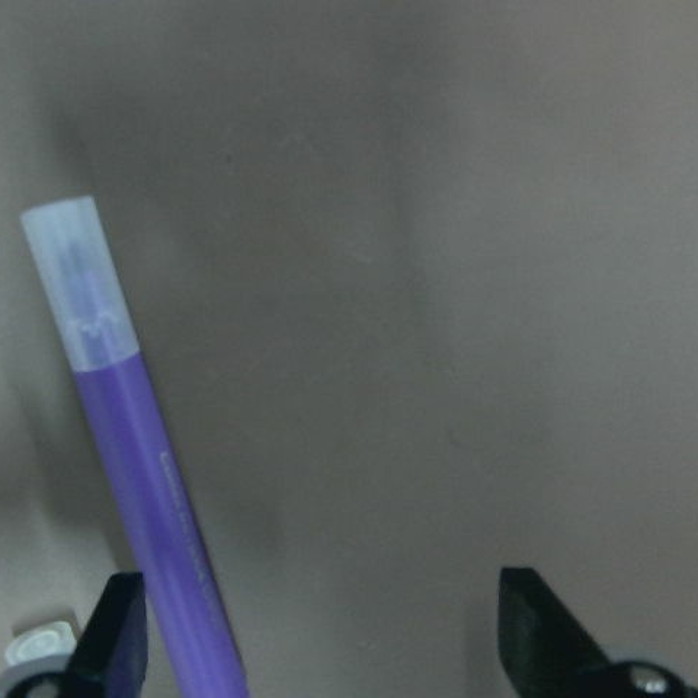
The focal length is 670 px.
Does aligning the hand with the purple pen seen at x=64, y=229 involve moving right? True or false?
False
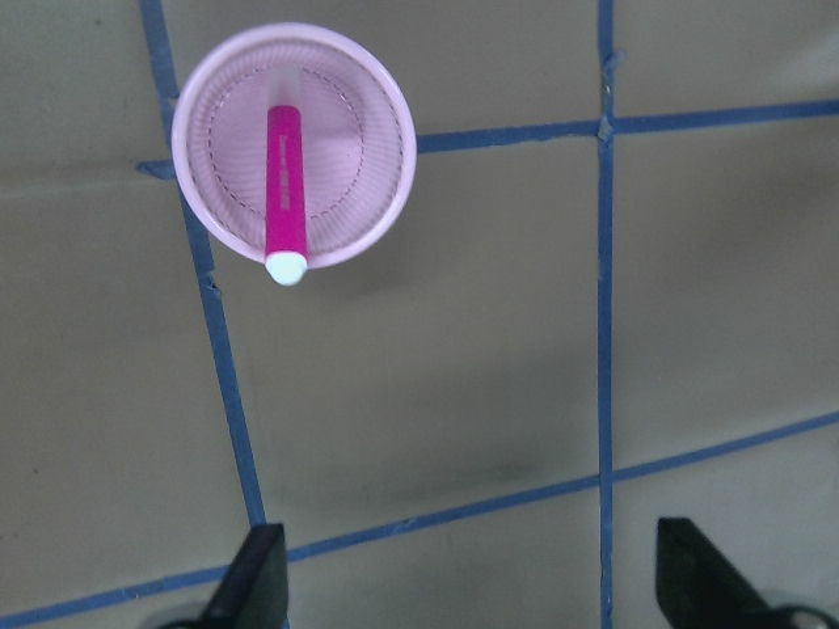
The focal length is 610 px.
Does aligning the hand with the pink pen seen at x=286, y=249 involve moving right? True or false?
False
